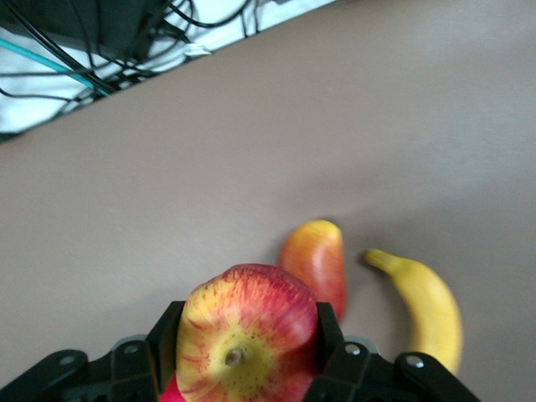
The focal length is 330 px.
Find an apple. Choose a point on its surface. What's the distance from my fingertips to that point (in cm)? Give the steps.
Where the fingertips would meet: pixel (250, 327), depth: about 16.4 cm
Apple: pixel (247, 336), depth: about 13.0 cm
Forward = object depth - fingertip depth = 13.0 - 16.4 = -3.4 cm
Right of the fingertips: about 0.1 cm
Down from the fingertips: about -0.9 cm
Straight-line distance = sqrt(forward^2 + right^2 + down^2) = sqrt((-3.4)^2 + 0.1^2 + (-0.9)^2) = 3.5 cm
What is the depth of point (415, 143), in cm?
33.8
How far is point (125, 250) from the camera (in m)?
0.35
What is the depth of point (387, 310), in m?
0.33
